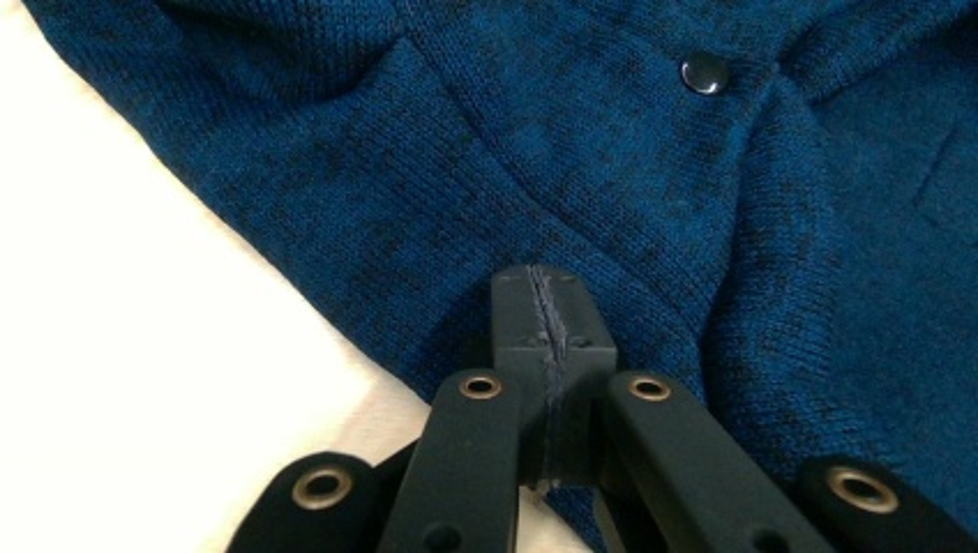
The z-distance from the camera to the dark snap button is 12.8 centimeters.
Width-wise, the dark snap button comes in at 1.3 centimeters.
